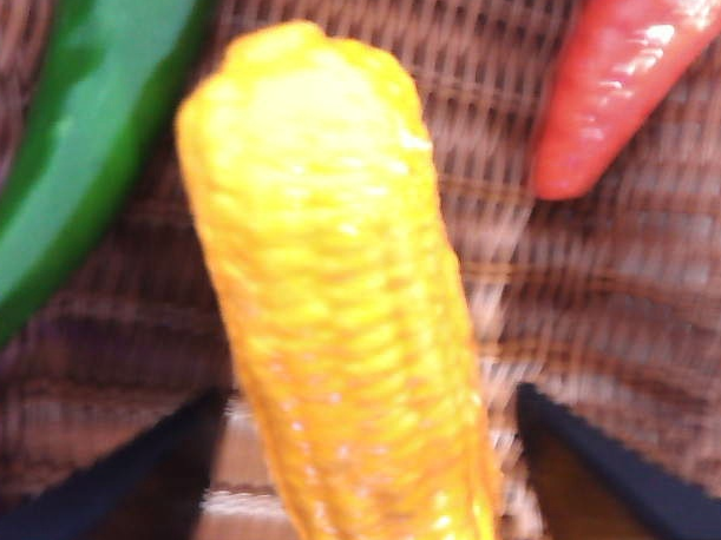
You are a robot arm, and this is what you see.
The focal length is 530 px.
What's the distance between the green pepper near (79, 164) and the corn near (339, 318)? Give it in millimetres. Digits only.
58
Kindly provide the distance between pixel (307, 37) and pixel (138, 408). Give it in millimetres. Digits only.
100
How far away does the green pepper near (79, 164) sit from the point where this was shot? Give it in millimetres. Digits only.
105
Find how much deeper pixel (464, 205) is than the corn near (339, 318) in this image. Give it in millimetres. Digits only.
49
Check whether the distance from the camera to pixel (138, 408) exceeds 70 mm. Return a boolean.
True
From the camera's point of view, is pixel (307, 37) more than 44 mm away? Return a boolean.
True
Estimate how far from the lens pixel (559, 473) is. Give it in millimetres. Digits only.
97
